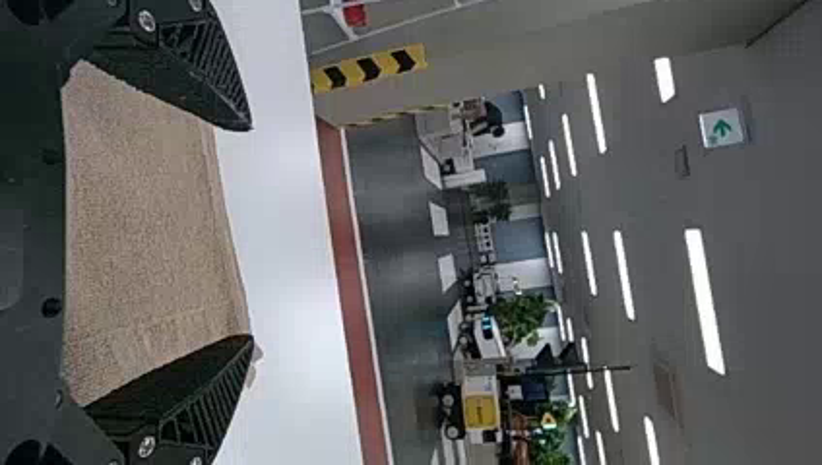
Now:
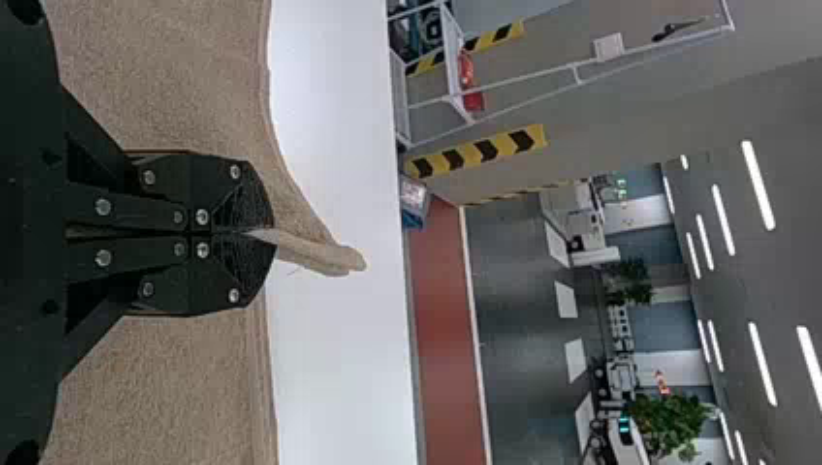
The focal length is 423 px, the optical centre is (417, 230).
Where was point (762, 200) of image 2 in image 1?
[599, 127]
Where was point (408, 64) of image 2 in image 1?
out of view
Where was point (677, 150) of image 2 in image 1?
[536, 77]
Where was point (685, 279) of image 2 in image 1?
[537, 198]
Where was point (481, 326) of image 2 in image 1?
[364, 243]
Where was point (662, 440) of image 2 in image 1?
[515, 332]
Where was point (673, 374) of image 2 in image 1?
[525, 279]
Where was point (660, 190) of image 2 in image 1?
[520, 117]
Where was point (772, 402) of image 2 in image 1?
[593, 292]
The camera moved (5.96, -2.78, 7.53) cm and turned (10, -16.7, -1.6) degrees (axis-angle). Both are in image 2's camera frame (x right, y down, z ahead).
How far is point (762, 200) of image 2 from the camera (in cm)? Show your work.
Same point in image 1: (599, 127)
Lens distortion: small
With the camera's turn undone = (599, 127) rotated by (-10, 16.7, 1.6) degrees = (766, 199)
Disparity in x = 766 - 762 = 4 px, too small to triangulate
Estimated depth ≈ 507.1 cm
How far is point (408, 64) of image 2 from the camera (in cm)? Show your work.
Same point in image 1: out of view, so can't triangulate
Estimated depth ≈ 253.7 cm
